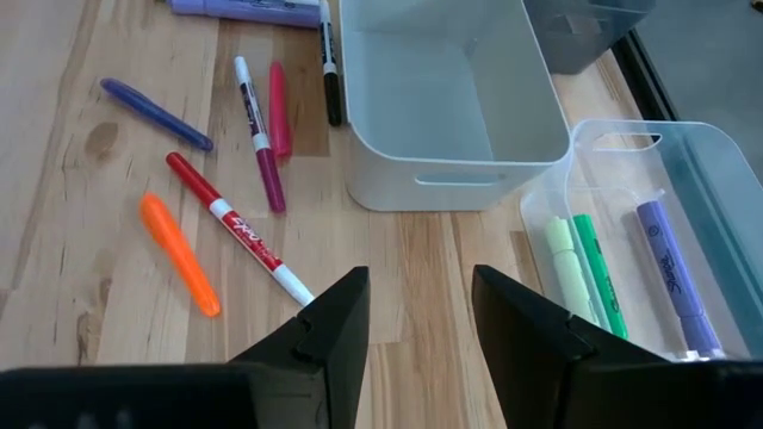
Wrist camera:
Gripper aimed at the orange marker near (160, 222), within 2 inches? No.
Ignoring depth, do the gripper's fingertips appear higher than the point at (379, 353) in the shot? Yes.
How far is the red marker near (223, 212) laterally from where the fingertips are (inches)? 4.6 left
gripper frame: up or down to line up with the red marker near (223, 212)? down
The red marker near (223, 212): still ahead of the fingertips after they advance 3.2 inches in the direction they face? Yes.
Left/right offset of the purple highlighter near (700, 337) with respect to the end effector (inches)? 8.3 right
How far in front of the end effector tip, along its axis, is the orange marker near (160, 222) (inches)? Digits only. 4.8
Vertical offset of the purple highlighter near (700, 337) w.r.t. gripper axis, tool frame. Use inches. 4.8 down
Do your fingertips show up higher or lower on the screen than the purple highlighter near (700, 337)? Higher.
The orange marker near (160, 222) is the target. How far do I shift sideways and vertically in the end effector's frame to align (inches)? 5.9 left and 1.2 down
